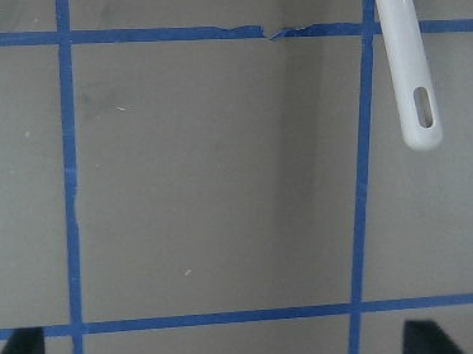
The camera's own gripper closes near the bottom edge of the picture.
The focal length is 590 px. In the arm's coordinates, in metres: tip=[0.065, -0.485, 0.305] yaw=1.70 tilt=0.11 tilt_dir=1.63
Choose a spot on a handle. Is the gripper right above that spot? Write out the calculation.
Handle: at (419, 116)
Going straight down, the gripper lands at: (152, 157)
Error right in the picture ≈ 0.177 m
Error up in the picture ≈ 0.034 m
Picture right, in the arm's axes = (cos(yaw), sin(yaw)) = (cos(1.70), sin(1.70)) = (-0.129, 0.992)
Picture up, in the arm's axes = (-sin(yaw), cos(yaw)) = (-0.992, -0.129)
Move = error right * picture right + error up * picture up = 0.177 * (-0.129, 0.992) + 0.034 * (-0.992, -0.129) = (-0.057, 0.171) m
Target = tip + move = (0.065, -0.485) + (-0.057, 0.171) = (0.008, -0.314) m
Distance to move = sqrt((-0.057)^2 + 0.171^2) = 0.180 m
Lined up (within 0.02 m)? 0.180 >= 0.02, so no
